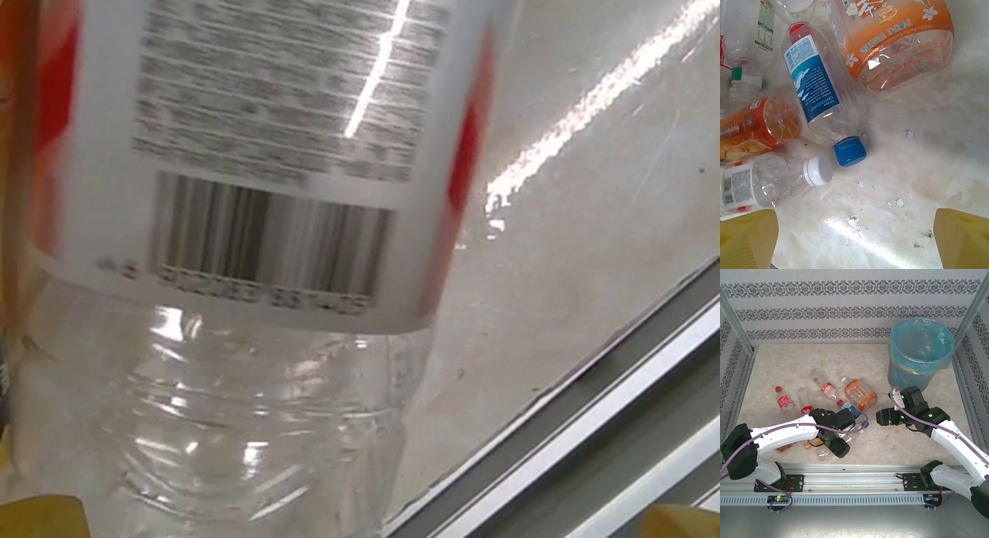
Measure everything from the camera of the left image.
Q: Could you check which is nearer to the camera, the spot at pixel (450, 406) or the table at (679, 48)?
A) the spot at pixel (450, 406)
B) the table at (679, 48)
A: B) the table at (679, 48)
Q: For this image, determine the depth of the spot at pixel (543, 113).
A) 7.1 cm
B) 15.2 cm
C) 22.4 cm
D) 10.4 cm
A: B) 15.2 cm
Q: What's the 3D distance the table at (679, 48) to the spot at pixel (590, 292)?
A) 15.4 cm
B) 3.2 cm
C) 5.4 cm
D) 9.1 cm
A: C) 5.4 cm
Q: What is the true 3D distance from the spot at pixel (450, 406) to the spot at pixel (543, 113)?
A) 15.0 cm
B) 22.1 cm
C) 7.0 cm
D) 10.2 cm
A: C) 7.0 cm
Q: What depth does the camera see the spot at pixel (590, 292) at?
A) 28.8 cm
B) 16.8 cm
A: B) 16.8 cm
